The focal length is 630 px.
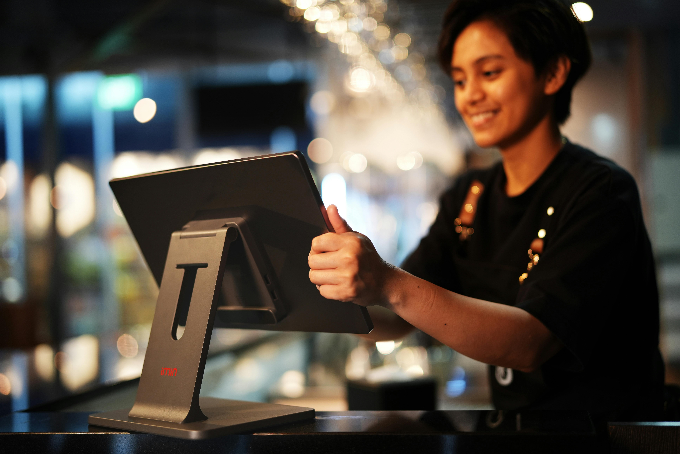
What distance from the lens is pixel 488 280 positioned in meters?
1.37

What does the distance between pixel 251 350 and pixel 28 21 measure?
3985mm

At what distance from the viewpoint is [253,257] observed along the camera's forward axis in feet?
3.15

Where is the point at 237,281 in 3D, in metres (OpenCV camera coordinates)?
(-0.16, 0.09, 1.02)

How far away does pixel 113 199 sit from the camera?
6.03m

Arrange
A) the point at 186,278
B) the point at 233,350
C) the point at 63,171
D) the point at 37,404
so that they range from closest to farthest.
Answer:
the point at 186,278
the point at 37,404
the point at 233,350
the point at 63,171

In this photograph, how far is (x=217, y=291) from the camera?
3.03 ft

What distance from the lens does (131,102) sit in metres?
6.20

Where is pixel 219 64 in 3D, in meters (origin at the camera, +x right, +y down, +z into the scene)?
(-1.19, -1.59, 6.24)

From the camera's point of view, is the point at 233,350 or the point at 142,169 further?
the point at 142,169

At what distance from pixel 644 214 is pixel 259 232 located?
16.8 feet

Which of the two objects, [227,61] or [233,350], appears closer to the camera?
[233,350]

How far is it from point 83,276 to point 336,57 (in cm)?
316

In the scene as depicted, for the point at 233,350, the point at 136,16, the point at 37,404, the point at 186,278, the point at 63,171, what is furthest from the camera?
the point at 63,171

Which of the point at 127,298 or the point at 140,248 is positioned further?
the point at 127,298

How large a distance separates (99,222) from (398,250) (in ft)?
9.45

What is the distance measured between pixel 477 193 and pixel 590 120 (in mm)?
4148

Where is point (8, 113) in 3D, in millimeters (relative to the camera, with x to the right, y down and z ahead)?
(-2981, -1019, 5703)

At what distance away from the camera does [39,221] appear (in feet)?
18.9

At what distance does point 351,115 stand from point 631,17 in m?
2.45

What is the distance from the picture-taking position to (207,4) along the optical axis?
6012 millimetres

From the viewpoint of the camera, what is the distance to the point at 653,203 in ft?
17.5

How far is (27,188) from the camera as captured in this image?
5727 mm
